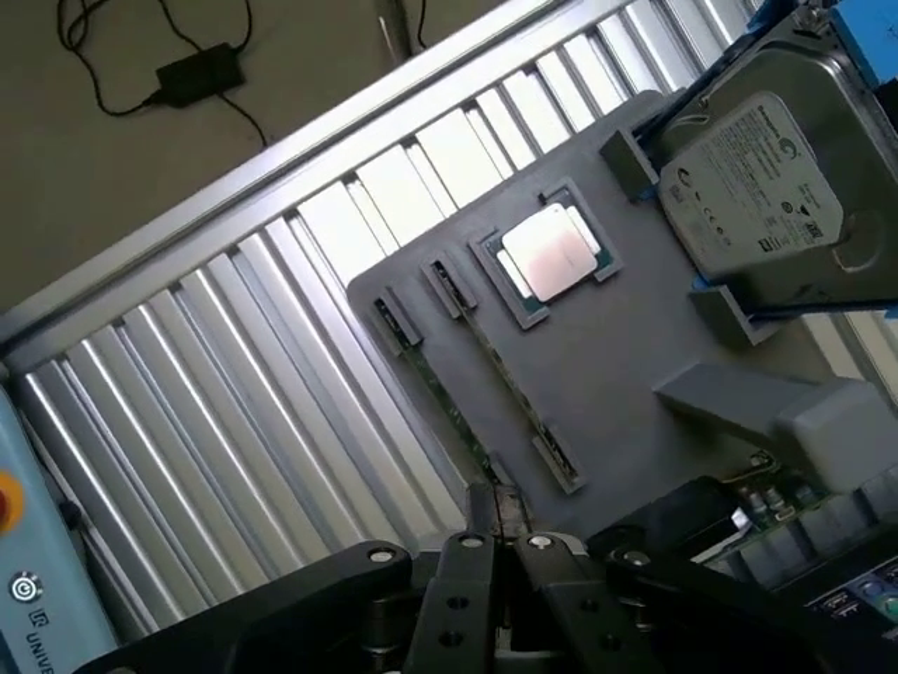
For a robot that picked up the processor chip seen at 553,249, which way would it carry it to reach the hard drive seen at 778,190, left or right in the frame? right
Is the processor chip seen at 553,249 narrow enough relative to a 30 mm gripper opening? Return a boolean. False
